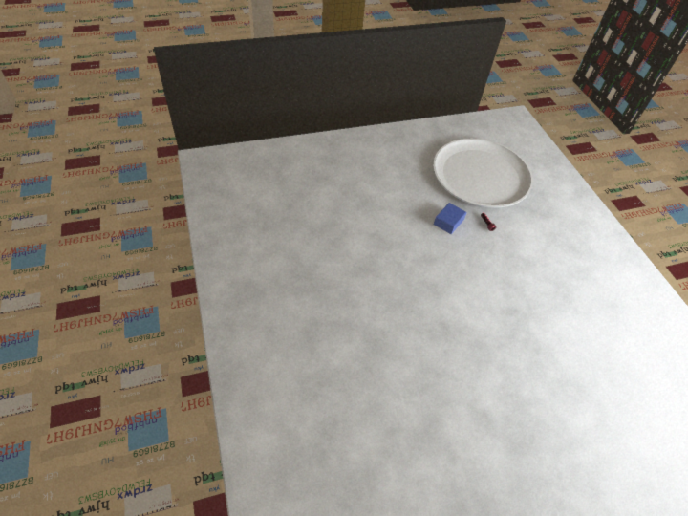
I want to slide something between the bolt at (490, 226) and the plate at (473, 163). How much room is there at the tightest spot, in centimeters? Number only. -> 1.4
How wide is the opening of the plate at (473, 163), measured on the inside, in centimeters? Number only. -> 20.2
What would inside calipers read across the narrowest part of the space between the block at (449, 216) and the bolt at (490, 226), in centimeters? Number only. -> 3.3
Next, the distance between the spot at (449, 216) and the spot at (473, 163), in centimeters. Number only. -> 19.6
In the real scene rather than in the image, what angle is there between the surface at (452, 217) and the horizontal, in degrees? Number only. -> 1
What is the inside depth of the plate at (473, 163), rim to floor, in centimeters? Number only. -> 1.3
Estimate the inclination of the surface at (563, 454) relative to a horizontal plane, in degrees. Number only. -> 0
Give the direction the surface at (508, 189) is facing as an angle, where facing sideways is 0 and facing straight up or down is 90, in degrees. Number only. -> 90
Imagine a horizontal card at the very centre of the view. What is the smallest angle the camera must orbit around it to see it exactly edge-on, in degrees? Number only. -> 52
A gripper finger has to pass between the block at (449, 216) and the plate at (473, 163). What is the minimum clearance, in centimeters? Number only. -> 3.1
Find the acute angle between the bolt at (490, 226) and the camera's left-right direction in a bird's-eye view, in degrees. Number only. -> 69
